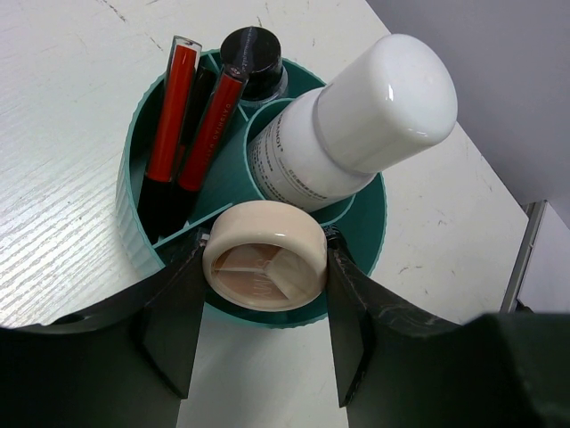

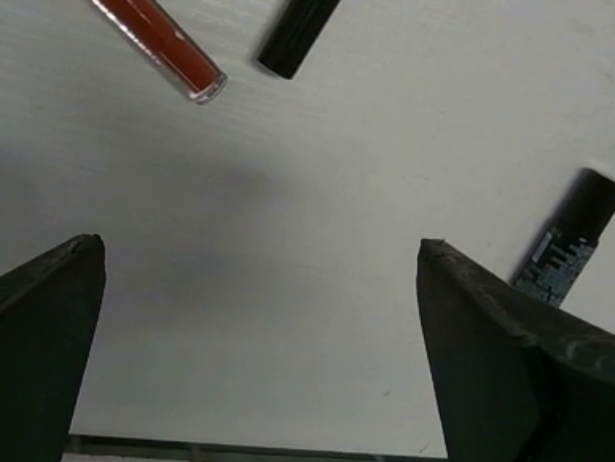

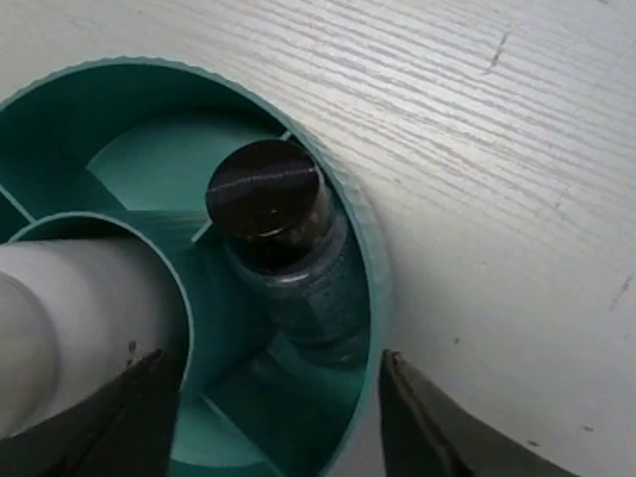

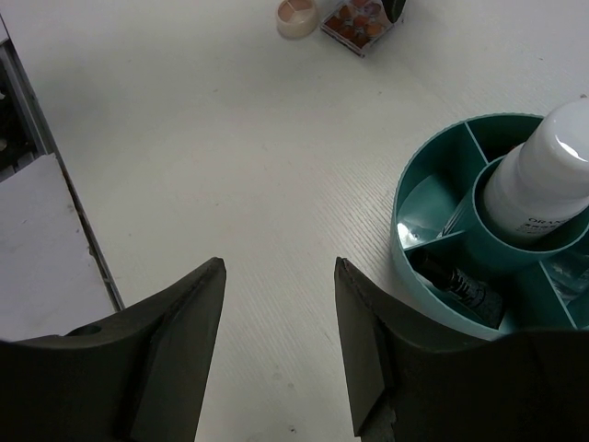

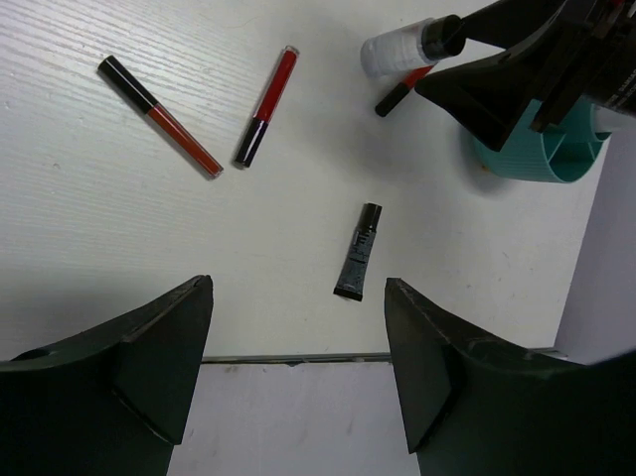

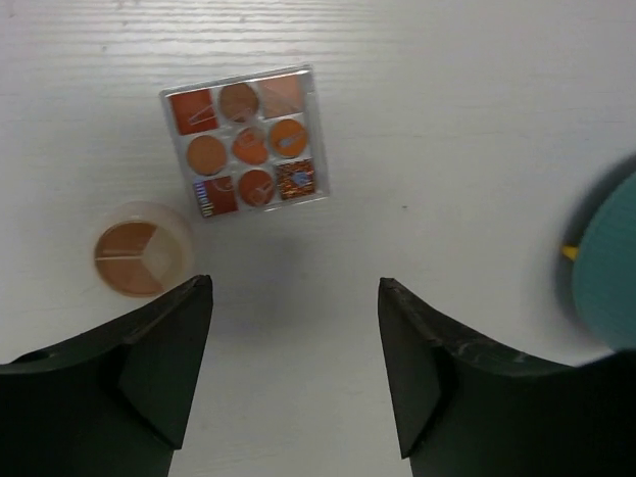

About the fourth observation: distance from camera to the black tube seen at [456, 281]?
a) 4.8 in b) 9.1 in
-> b) 9.1 in
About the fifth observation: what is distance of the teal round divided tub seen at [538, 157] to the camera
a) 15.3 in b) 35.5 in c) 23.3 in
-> a) 15.3 in
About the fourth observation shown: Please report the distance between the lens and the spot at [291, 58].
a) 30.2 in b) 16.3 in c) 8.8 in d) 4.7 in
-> b) 16.3 in
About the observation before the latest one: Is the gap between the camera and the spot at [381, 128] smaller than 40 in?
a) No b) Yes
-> b) Yes
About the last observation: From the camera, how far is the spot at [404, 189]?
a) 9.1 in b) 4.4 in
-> a) 9.1 in
